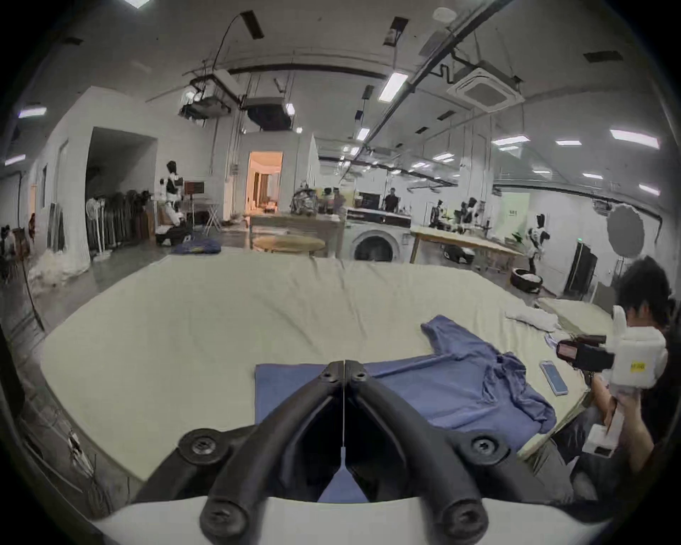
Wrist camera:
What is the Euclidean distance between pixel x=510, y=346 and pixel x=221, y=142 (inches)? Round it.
280 inches.
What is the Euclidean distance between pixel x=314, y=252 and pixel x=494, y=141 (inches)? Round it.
227 inches.
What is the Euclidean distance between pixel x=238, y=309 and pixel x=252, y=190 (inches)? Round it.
263 inches.
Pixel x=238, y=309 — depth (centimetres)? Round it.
54 centimetres.
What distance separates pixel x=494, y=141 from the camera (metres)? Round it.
3.61 metres.
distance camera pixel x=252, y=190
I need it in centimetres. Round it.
597 centimetres.
